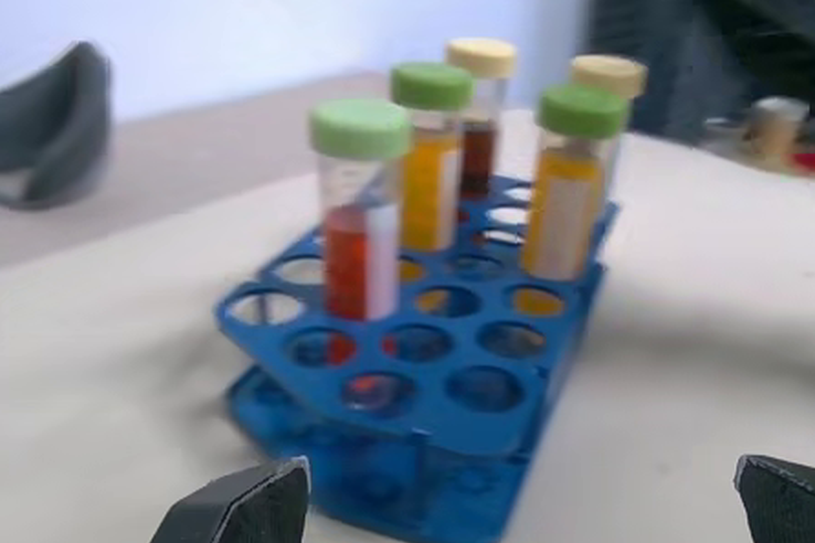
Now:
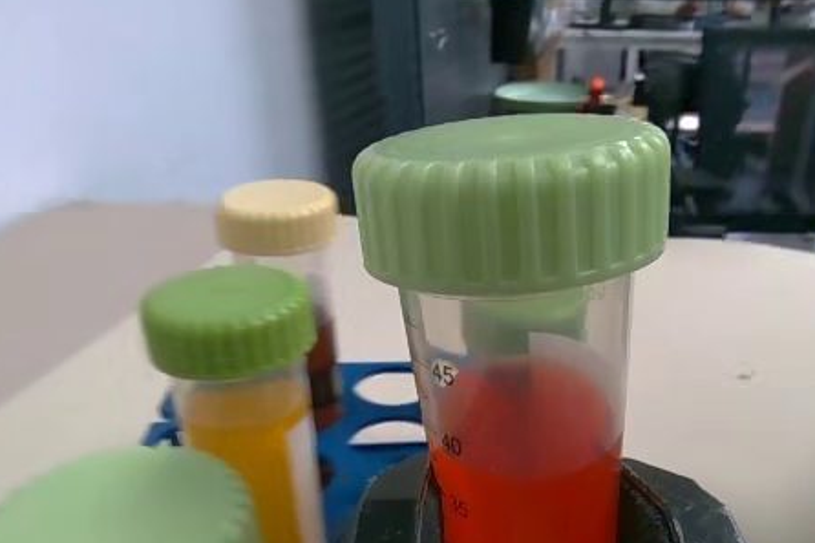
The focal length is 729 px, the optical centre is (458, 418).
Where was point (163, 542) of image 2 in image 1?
[373, 124]
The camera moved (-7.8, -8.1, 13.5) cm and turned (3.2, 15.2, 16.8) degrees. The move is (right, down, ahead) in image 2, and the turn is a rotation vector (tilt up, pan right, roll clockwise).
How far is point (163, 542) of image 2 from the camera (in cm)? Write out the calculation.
Same point in image 1: (373, 124)
Lens distortion: small
Corrected for the turn = (373, 124) rotated by (-3.2, -15.2, -16.8) degrees = (89, 216)
Parallax in y = 216 - 542 = -326 px
Pixels from centre = 216 - 418 = -202 px
Depth = (focal length · move down - pixels from centre · move ahead) / parallax = (729 · (-8.1) - (-202) · 13.5) / (-326) = (-5904.9 - (-2727)) / (-326) = -3177.9 / (-326) = 9.7 cm
